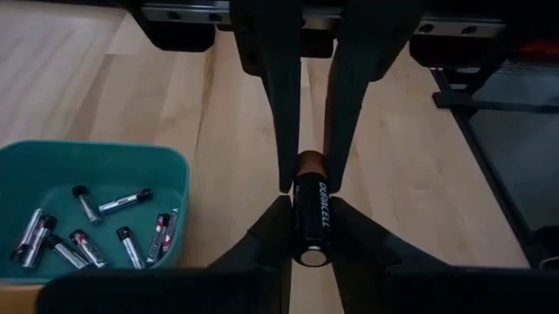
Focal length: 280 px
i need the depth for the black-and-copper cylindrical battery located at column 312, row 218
9.0 centimeters or so.
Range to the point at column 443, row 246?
Its depth is about 27.1 centimeters.
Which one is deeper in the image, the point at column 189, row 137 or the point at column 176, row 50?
I'd go with the point at column 189, row 137.
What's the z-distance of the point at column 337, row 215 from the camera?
That's 8.7 centimeters.
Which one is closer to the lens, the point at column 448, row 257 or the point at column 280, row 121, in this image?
It looks like the point at column 280, row 121 is nearer.
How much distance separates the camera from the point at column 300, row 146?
Roughly 32.2 centimeters.
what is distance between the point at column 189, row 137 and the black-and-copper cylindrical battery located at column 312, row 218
Close to 25.4 centimeters.
